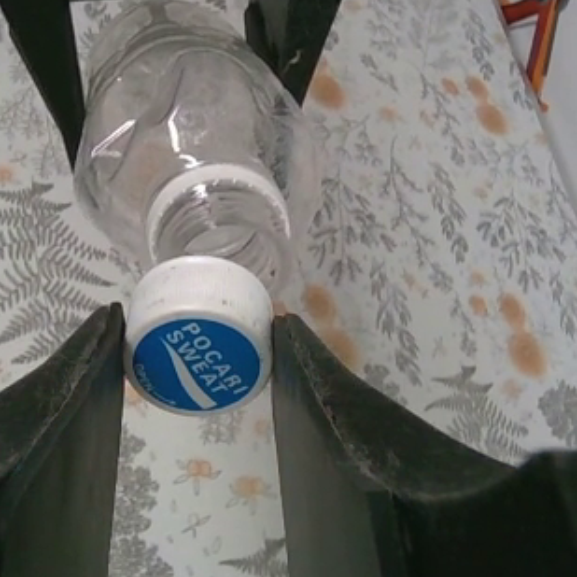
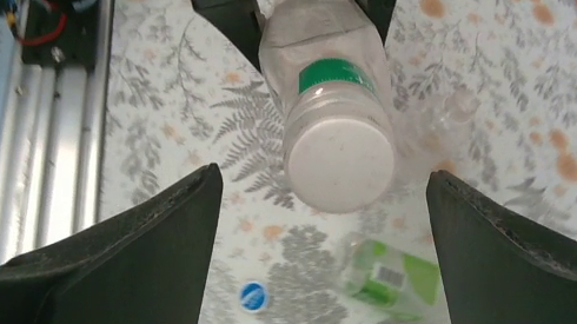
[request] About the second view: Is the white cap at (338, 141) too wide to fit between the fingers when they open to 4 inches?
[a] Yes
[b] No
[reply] [b]
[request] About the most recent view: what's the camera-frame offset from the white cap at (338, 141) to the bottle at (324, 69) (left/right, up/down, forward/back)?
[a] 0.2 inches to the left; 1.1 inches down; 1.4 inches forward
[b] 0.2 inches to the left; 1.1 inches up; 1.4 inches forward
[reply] [b]
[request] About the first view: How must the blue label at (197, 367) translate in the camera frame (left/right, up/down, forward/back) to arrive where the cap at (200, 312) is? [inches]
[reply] 0.0 inches to the right; 0.4 inches up; 0.2 inches back
